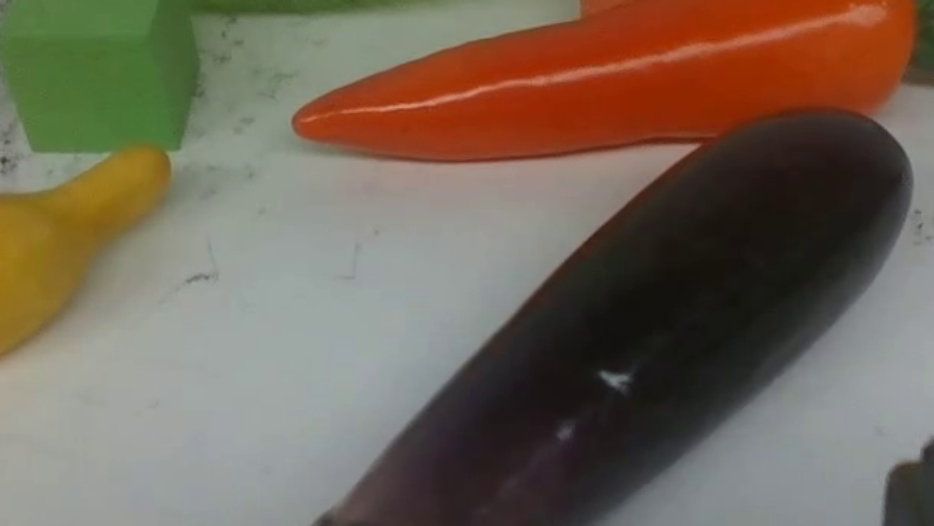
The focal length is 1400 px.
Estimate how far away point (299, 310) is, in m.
0.299
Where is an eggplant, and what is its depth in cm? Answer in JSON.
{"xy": [630, 355], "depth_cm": 24.1}
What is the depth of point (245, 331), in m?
0.295
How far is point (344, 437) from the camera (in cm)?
27.4
